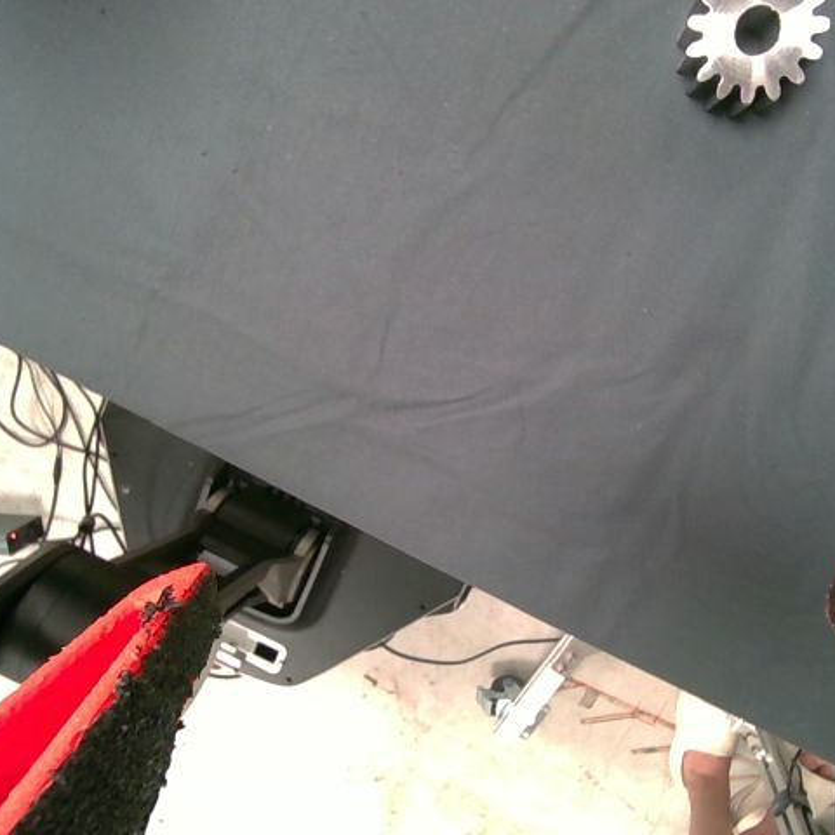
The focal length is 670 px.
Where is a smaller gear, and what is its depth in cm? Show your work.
Position in the image: (745, 47)
Opposite edges: (686, 57), (820, 57)
Apparent size = 820 - 686 = 134 px
Real size ~ 4.9 cm
Depth = focal length * real size / apparent size = 670 * 4.9 / 134 = 24.5 cm
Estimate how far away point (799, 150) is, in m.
0.280
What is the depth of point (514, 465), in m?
0.335
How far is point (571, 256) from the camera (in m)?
0.309
